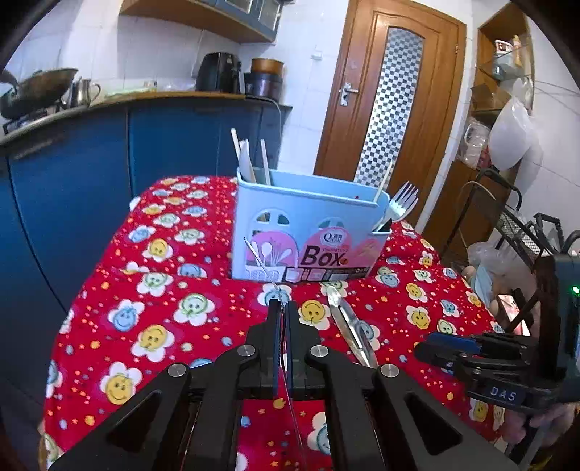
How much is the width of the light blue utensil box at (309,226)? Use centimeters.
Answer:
around 12.5 centimeters
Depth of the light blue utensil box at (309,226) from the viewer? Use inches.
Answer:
around 8.6 inches
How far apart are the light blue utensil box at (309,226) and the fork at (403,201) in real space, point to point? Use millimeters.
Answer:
around 140 millimeters
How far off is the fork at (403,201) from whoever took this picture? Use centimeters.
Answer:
around 25.6 centimeters
